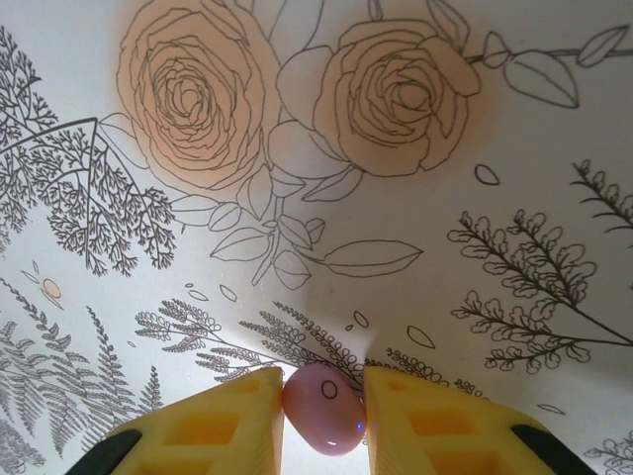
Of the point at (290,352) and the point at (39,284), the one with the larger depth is the point at (39,284).
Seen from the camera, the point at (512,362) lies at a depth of 0.077 m.
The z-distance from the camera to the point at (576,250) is 0.065 m.
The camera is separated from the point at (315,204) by 0.079 m.
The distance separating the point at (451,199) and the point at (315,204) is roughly 0.027 m.
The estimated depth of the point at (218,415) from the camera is 0.071 m.
